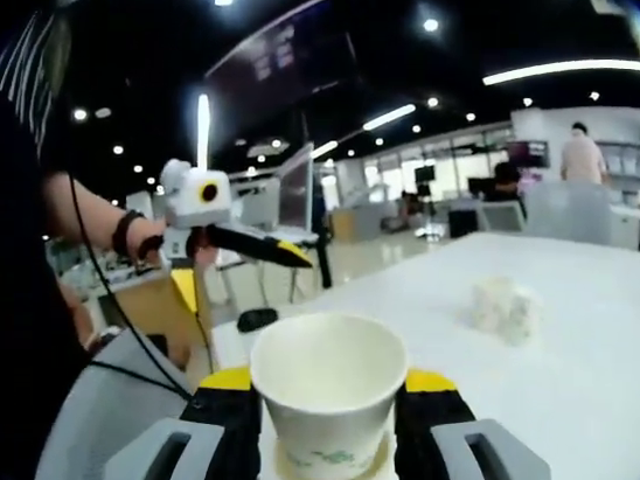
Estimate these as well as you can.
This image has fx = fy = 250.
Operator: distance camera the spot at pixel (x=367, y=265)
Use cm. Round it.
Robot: It's 347 cm away.
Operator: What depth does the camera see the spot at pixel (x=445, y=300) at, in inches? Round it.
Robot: About 18 in.
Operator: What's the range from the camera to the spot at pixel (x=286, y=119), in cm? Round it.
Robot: Close to 440 cm.
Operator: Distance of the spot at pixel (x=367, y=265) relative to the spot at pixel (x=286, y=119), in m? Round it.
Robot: The distance is about 3.15 m.
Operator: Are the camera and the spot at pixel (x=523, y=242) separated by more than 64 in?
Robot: nope
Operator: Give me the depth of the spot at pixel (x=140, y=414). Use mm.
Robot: It's roughly 127 mm from the lens.
